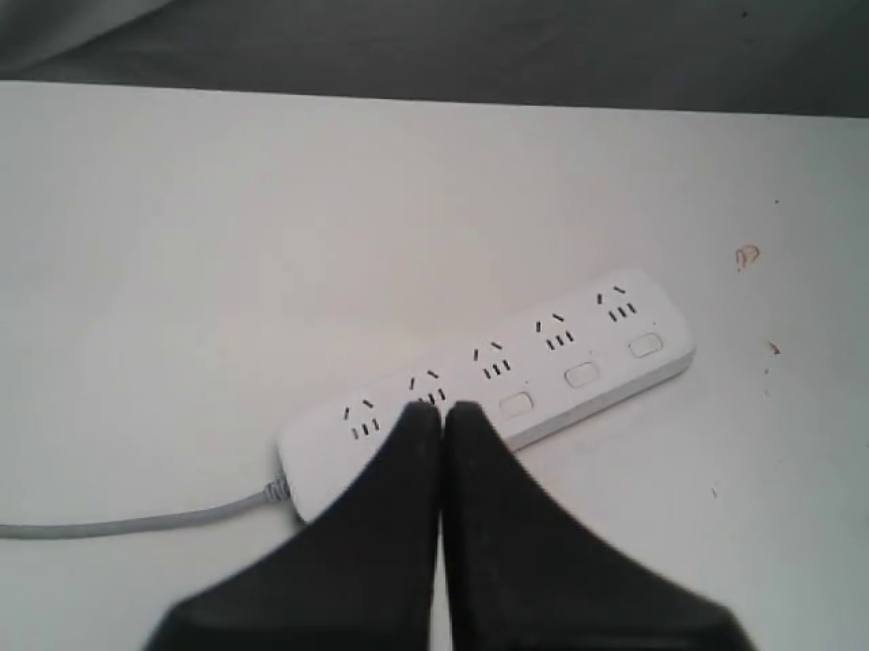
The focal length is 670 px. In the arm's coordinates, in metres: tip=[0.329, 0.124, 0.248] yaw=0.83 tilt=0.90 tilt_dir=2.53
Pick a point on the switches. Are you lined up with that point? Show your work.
Switches: pixel (583, 373)
Going straight down, the gripper lands at: (505, 623)
Offset right in the image ~ 0.052 m
Offset up in the image ~ 0.129 m
Image right, in the arm's axes = (cos(yaw), sin(yaw)) = (cos(0.83), sin(0.83)) = (0.675, 0.738)
Image up, in the arm's axes = (-sin(yaw), cos(yaw)) = (-0.738, 0.675)
Move = offset right * image right + offset up * image up = 0.052 * (0.675, 0.738) + 0.129 * (-0.738, 0.675) = (-0.060, 0.125) m
Target = tip + move = (0.329, 0.124) + (-0.060, 0.125) = (0.269, 0.249) m
Length of the move = sqrt((-0.060)**2 + 0.125**2) = 0.139 m
Lined up (within 0.02 m)? 0.139 >= 0.02, so no
